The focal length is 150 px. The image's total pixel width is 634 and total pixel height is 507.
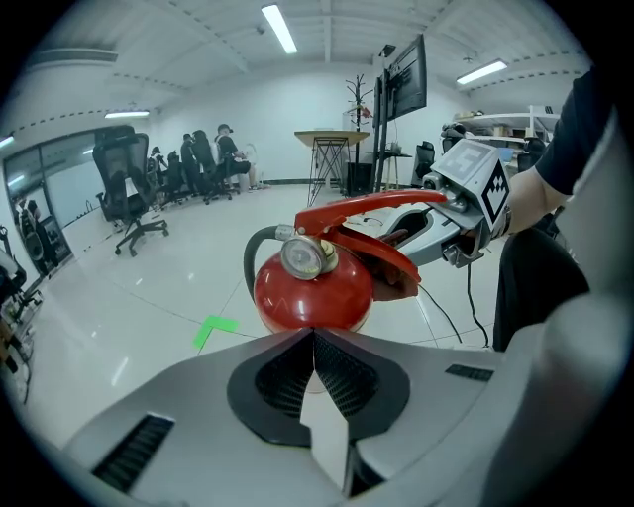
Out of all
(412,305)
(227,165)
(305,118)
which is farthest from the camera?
(305,118)

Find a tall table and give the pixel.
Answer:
[332, 150]

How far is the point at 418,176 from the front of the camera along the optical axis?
2.73 meters

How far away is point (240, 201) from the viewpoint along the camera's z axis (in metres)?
2.08

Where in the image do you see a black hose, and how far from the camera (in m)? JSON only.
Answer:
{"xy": [249, 257], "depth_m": 0.176}

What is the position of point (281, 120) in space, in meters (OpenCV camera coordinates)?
(-0.649, -2.714, 2.562)

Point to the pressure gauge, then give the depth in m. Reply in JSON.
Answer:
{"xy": [299, 256], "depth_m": 0.111}

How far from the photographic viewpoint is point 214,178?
2024 mm

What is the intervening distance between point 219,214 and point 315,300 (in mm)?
1929

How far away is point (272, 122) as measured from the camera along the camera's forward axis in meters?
2.58

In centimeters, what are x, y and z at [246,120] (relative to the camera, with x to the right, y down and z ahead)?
(-147.1, -284.3, 254.6)

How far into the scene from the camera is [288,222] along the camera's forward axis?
130.7 centimetres

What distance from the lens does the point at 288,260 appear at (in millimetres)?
115

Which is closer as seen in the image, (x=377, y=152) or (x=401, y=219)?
(x=401, y=219)

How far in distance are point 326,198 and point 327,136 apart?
967 millimetres

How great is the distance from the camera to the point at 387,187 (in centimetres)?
253.3

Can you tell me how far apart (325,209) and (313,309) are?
0.08 meters

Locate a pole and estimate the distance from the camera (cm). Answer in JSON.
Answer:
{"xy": [383, 124], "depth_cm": 113.9}

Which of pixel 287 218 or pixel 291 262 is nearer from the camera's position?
pixel 291 262

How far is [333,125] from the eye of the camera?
255.5 centimetres

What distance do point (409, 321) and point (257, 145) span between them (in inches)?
152.37
